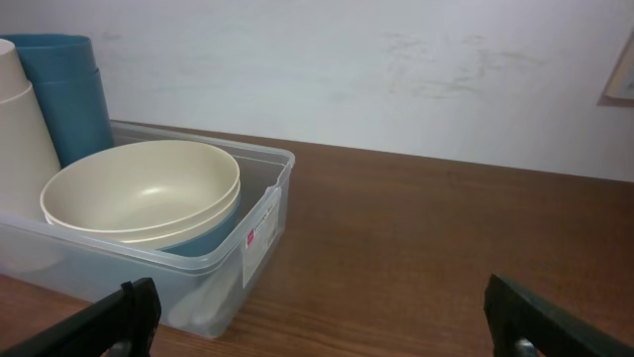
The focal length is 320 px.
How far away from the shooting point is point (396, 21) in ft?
1.710

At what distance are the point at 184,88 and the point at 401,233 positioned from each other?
0.512 m

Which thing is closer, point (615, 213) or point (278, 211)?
point (278, 211)

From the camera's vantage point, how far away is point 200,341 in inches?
10.41

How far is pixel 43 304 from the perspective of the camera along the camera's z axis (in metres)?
0.287

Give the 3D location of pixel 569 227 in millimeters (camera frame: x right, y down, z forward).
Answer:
(346, 68, 432)

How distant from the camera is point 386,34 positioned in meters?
0.534

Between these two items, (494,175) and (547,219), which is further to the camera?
(494,175)

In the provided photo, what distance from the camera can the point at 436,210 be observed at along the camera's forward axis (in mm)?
452

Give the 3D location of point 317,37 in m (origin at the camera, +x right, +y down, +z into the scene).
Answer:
(0.006, -0.243, 0.557)

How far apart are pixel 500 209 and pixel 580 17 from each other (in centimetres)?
30.7

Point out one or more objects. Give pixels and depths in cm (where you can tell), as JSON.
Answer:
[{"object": "container", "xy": [263, 233]}, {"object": "white wall", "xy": [376, 69], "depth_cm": 56.3}, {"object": "bowl", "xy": [140, 188], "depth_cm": 37.5}]

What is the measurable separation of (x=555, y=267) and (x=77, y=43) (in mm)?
559

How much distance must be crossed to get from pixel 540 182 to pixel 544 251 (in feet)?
0.684

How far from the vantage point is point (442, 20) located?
1.665 feet

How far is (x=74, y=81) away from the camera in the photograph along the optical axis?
313mm

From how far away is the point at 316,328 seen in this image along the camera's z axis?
0.280 metres

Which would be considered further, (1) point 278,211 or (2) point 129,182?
(2) point 129,182
